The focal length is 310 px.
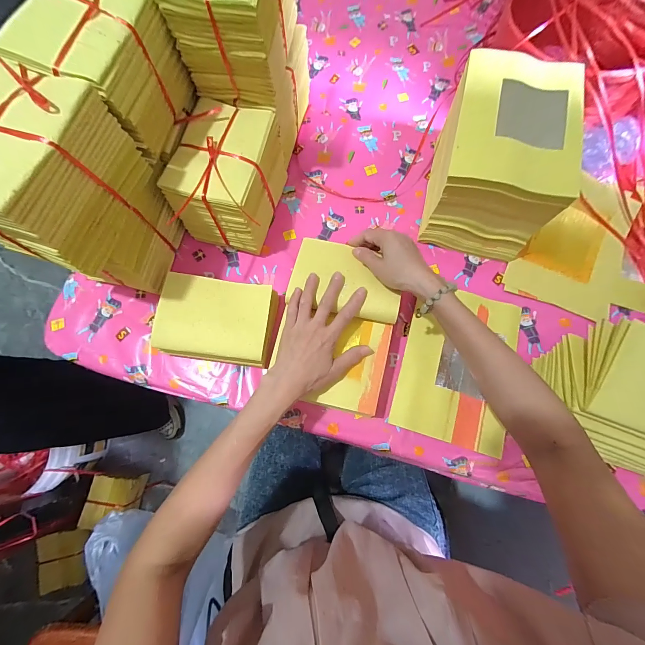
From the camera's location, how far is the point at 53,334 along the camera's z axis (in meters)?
0.486

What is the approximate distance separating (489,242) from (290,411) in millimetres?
406

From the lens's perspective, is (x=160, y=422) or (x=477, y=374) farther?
(x=160, y=422)

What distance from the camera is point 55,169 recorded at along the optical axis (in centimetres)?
29.5

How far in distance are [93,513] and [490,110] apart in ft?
4.710

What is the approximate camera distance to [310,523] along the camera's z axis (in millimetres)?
476

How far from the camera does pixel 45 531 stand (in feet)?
3.053

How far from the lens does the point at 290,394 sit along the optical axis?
37.4 cm

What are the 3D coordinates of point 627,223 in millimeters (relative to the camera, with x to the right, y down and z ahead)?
(509, -166, 519)

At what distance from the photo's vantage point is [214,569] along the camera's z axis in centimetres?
66.7

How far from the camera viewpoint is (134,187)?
1.301 ft

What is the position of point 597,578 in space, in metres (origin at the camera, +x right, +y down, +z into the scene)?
(0.208, 0.194, 0.235)

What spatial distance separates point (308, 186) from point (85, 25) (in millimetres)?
333

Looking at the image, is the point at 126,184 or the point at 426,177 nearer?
the point at 126,184

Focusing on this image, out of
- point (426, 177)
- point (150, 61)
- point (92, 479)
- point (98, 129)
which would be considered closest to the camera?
point (98, 129)

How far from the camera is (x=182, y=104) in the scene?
0.445 m

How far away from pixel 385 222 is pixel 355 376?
28.4 cm

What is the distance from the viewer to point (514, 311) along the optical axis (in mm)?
478

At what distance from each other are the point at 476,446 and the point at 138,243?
54.9cm

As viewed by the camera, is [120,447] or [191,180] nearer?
[191,180]

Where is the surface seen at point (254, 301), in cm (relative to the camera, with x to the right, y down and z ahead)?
(-10.0, -3.1, 45.4)

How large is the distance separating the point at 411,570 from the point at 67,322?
58.2 centimetres

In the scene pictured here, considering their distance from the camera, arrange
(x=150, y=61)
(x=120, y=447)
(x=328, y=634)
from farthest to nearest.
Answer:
1. (x=120, y=447)
2. (x=150, y=61)
3. (x=328, y=634)
